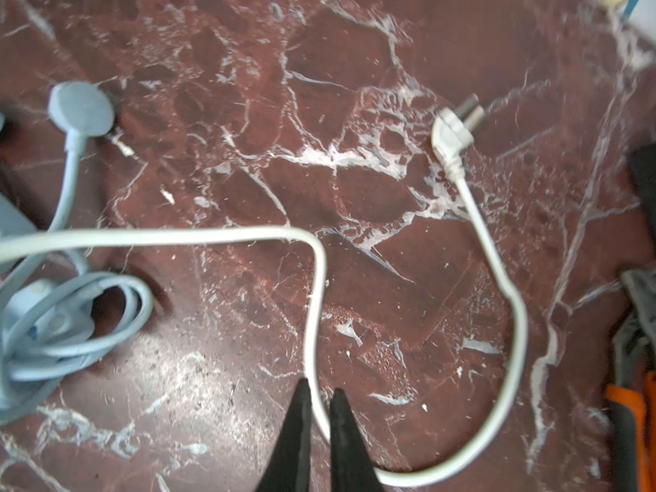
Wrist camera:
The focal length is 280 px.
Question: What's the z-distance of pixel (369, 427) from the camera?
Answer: 22.5 centimetres

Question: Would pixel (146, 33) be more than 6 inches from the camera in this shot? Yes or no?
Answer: Yes

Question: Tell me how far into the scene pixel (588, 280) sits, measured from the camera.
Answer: 25.7 centimetres

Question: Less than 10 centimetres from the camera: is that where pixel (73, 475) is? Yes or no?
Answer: No

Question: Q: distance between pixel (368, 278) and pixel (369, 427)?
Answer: 11.2 centimetres

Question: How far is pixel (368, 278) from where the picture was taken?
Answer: 23.5 centimetres

